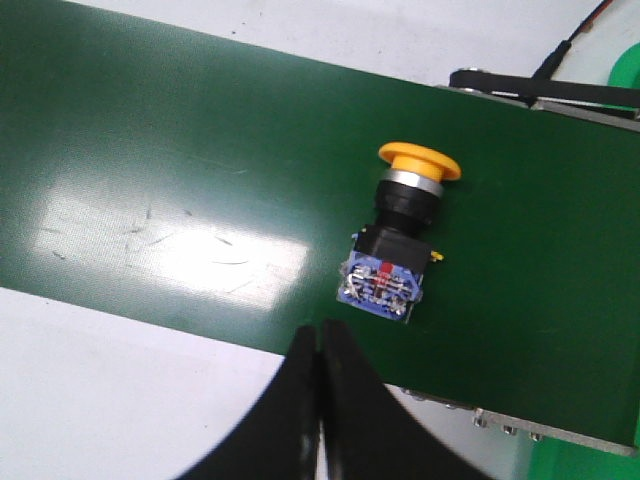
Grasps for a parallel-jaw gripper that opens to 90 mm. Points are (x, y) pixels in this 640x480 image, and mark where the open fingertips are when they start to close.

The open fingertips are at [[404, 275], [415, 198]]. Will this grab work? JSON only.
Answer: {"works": false, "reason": "too_narrow"}

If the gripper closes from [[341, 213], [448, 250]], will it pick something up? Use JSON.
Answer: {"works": true}

